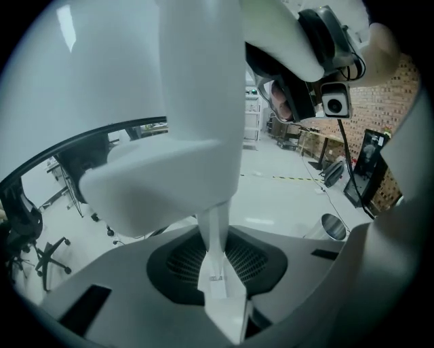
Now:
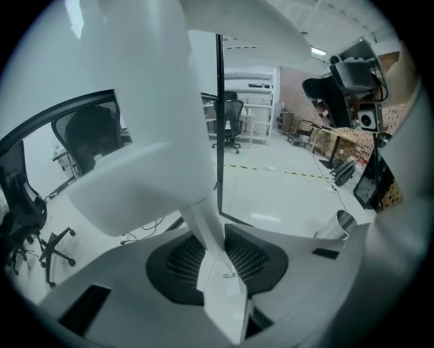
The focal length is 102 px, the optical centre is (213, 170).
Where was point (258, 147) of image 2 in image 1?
[247, 152]
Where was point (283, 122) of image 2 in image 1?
[273, 126]
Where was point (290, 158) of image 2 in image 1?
[279, 161]
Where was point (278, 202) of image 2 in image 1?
[265, 208]
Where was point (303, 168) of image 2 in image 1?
[292, 171]
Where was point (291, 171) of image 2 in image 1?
[279, 175]
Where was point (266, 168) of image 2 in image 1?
[254, 173]
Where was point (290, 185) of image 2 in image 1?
[278, 190]
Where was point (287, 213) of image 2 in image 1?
[274, 218]
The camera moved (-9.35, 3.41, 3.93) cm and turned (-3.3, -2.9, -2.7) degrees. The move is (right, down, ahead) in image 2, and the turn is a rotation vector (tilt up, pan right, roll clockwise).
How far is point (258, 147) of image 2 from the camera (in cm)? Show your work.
Match in image 1: (247, 152)
Lens distortion: small
Corrected for the turn = (247, 152) rotated by (3.3, 2.9, 2.7) degrees = (254, 147)
Parallax in x = 254 − 258 = -4 px, too small to triangulate
Estimated depth ≈ 244.6 cm
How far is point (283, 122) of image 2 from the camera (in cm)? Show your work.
Match in image 1: (273, 126)
Lens distortion: too large to triangulate
Estimated depth ≈ 387.6 cm
